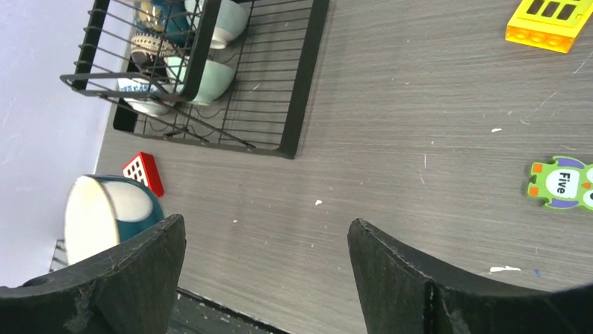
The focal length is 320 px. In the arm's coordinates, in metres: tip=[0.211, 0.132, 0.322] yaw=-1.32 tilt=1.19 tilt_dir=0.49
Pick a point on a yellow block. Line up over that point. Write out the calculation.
Yellow block: pixel (547, 22)
Where the gripper would land: (392, 248)
Error right in the image ≈ 0.188 m
Error up in the image ≈ 0.230 m
Image right, in the arm's axes = (cos(yaw), sin(yaw)) = (cos(-1.32), sin(-1.32)) = (0.248, -0.969)
Image up, in the arm's axes = (-sin(yaw), cos(yaw)) = (0.969, 0.248)
Move = error right · image right + error up · image up = 0.188 · (0.248, -0.969) + 0.230 · (0.969, 0.248) = (0.269, -0.125) m
Goal = tip + move = (0.211, 0.132) + (0.269, -0.125) = (0.480, 0.007) m
Length of the move = √(0.269² + (-0.125)²) = 0.297 m
Lined up before the move (within 0.02 m)? 0.297 ≥ 0.02, so no
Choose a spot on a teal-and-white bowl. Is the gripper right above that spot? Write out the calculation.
Teal-and-white bowl: pixel (217, 75)
Where the gripper would land: (392, 248)
Error right in the image ≈ -0.231 m
Error up in the image ≈ 0.281 m
Image right, in the arm's axes = (cos(yaw), sin(yaw)) = (cos(-1.32), sin(-1.32)) = (0.248, -0.969)
Image up, in the arm's axes = (-sin(yaw), cos(yaw)) = (0.969, 0.248)
Move = error right · image right + error up · image up = -0.231 · (0.248, -0.969) + 0.281 · (0.969, 0.248) = (0.215, 0.294) m
Goal = tip + move = (0.211, 0.132) + (0.215, 0.294) = (0.426, 0.426) m
Length of the move = √(0.215² + 0.294²) = 0.364 m
Lined up (within 0.02 m)? 0.364 ≥ 0.02, so no
